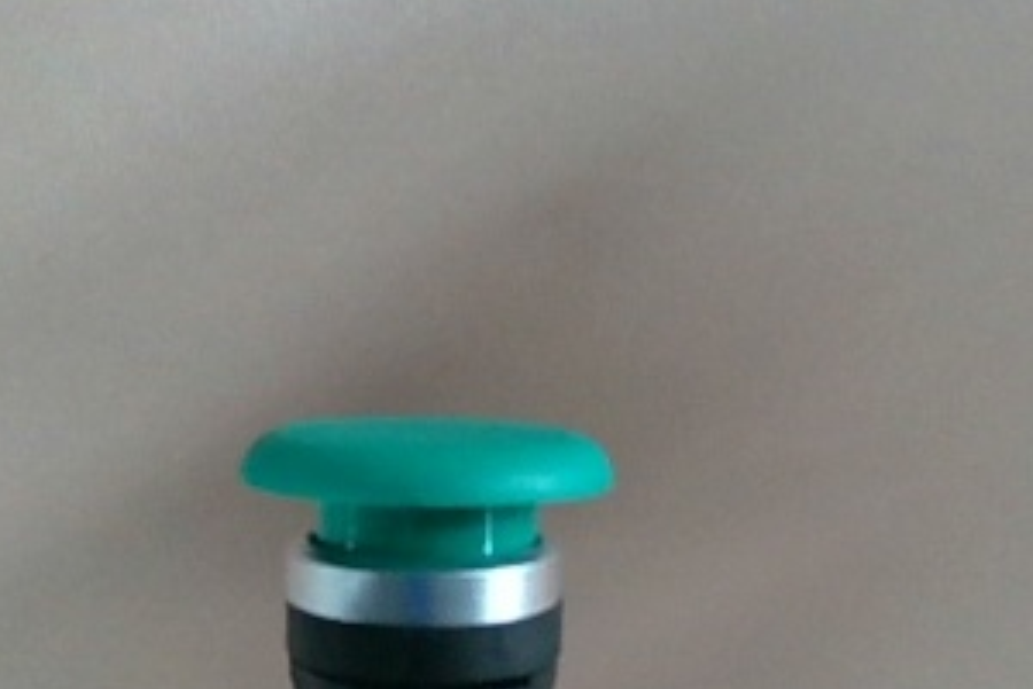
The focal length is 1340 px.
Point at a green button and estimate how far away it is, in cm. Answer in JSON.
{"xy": [421, 494], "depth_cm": 13.8}
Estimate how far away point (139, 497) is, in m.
0.35
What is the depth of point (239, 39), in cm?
30.8
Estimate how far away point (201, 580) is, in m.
0.35
